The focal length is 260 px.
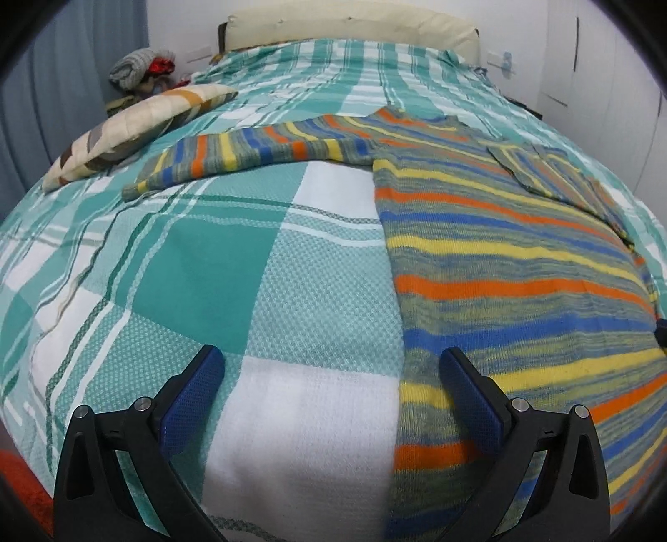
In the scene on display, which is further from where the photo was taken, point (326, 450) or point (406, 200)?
point (406, 200)

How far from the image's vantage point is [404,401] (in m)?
0.088

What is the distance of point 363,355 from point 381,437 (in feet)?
0.112

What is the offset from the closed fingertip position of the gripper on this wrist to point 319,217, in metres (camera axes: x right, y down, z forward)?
(-0.007, -0.071, 0.022)

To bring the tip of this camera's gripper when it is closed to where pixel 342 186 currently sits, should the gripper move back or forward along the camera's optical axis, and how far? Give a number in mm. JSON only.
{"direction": "forward", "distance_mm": 47}

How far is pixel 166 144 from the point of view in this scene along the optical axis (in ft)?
0.847

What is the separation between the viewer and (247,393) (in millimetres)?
88

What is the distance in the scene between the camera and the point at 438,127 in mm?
279

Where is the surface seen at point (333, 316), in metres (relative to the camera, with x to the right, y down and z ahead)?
(0.001, 0.016, 0.111)

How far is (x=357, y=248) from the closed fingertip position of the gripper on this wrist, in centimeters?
5.3

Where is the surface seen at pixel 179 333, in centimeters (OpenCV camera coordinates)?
(-6.8, 2.5, 10.0)

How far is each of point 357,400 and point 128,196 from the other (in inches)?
9.34

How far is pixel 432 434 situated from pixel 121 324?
152 mm

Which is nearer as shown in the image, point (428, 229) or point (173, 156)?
point (428, 229)

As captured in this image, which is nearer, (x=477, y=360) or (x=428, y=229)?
(x=477, y=360)

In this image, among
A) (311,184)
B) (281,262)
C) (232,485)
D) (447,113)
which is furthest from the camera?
(447,113)

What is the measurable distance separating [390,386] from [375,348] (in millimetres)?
17

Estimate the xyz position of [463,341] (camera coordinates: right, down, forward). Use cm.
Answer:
(5.9, 2.8, 10.2)

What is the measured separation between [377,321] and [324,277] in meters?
0.033

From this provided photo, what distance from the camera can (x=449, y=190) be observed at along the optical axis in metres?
0.172

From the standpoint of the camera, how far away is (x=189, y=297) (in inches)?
4.40

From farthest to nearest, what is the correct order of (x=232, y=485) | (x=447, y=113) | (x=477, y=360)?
(x=447, y=113) → (x=477, y=360) → (x=232, y=485)

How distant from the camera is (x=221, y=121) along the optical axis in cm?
29.1

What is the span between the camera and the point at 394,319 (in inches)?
4.34

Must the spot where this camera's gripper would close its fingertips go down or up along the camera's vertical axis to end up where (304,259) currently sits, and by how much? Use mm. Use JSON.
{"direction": "up", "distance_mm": 44}

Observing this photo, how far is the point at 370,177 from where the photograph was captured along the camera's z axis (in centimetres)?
18.9

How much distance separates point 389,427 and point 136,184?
0.839 feet
